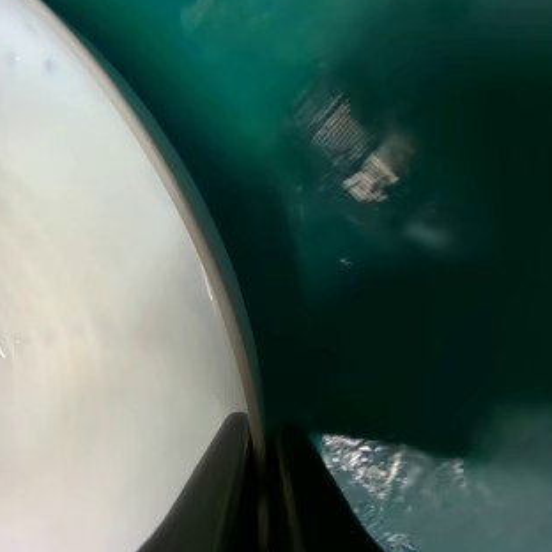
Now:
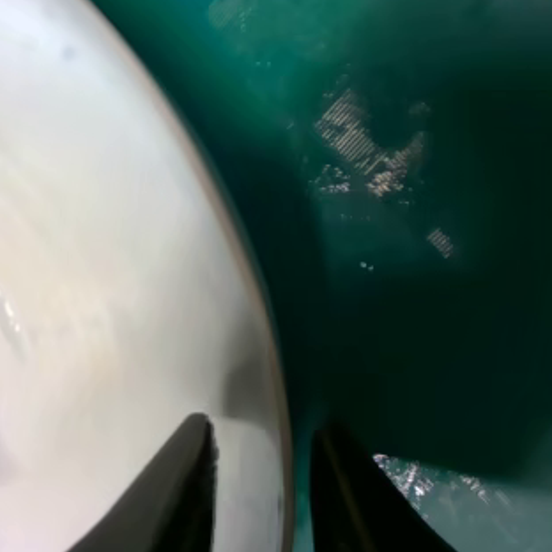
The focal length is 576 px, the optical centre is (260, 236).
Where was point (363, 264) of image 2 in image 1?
[343, 260]
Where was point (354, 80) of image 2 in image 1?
[327, 77]
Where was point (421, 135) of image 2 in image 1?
[400, 131]
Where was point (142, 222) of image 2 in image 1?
[122, 227]
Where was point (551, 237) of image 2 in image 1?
[526, 229]
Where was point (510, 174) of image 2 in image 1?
[483, 167]
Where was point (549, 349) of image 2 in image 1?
[529, 340]
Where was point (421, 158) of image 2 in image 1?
[402, 153]
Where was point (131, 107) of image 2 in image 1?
[107, 112]
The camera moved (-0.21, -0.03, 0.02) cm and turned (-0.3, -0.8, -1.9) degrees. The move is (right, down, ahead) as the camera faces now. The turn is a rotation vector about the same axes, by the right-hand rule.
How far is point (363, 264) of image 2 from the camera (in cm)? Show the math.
Match in image 1: (343, 260)
Lens distortion: small
Without the rotation = (343, 260) rotated by (0.3, 0.8, 1.9) degrees = (350, 260)
Disparity in x = 350 - 363 = -13 px
Pixels from centre = 350 - 260 = 90 px
Depth = (focal length * move right - pixels from centre * move ahead) / disparity = (576 * (-0.21) - 90 * 0.02) / (-13) = (-120.96 - 1.8) / (-13) = -122.76 / (-13) = 9.4 cm
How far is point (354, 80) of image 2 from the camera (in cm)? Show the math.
Match in image 1: (327, 77)
Lens distortion: small
Without the rotation = (327, 77) rotated by (0.3, 0.8, 1.9) degrees = (341, 76)
Disparity in x = 341 - 354 = -13 px
Pixels from centre = 341 - 260 = 81 px
Depth = (focal length * move right - pixels from centre * move ahead) / disparity = (576 * (-0.21) - 81 * 0.02) / (-13) = (-120.96 - 1.62) / (-13) = -122.58 / (-13) = 9.4 cm
